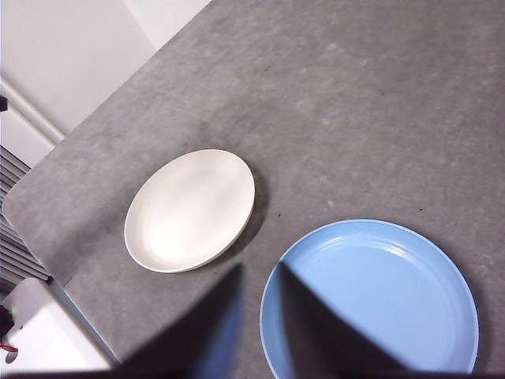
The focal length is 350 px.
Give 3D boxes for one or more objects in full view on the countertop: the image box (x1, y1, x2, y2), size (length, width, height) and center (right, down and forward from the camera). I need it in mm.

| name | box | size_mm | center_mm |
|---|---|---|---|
| white plate | [125, 149, 255, 272] | [193, 177, 22] | [-88, 27, 508] |

